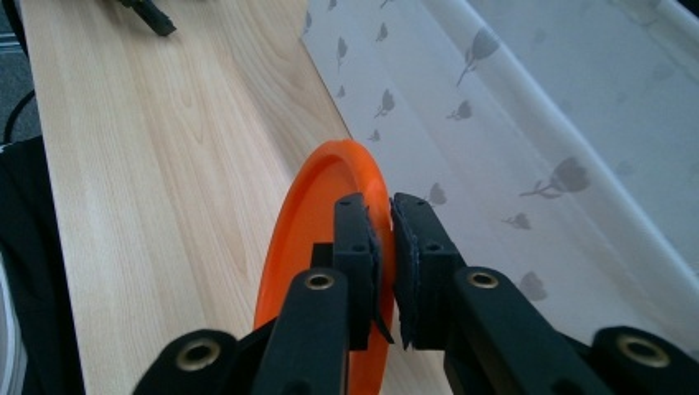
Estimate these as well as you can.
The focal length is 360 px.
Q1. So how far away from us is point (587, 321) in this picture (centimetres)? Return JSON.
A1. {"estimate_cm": 20.0}

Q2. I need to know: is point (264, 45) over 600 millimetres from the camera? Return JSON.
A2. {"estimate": false}

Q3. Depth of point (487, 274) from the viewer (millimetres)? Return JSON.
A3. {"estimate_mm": 74}

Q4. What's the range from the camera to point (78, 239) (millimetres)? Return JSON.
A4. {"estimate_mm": 282}

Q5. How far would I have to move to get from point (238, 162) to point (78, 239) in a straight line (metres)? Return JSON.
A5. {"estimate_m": 0.144}

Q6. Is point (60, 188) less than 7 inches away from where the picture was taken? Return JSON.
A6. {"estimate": false}

